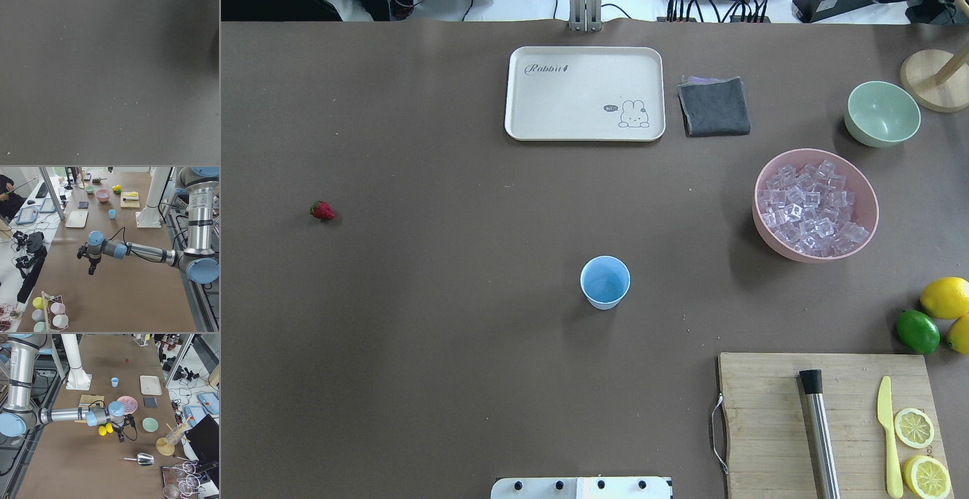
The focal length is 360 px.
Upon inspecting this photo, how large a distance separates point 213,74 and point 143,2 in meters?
0.098

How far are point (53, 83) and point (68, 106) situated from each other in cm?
2.6

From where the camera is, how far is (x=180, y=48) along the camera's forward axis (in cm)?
36.0

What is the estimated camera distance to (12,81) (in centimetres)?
34.5

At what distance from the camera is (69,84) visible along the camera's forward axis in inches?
13.76

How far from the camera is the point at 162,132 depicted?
354 mm

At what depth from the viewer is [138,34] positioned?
14.07 inches

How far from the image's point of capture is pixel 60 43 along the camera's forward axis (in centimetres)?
35.1

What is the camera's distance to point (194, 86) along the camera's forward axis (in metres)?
0.359

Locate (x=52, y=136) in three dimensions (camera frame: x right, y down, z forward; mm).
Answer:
(-55, 51, 345)

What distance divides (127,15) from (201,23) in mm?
74

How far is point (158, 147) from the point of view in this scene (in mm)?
353

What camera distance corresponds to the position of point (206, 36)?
0.363 m

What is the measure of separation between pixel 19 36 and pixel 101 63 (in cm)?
8.5

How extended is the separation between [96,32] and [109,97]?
0.065 metres

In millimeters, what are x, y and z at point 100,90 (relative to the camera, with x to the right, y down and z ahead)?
(-8, 8, 351)

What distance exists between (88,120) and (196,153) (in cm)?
10.8

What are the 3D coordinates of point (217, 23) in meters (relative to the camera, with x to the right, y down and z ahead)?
(0.107, -0.059, 0.364)
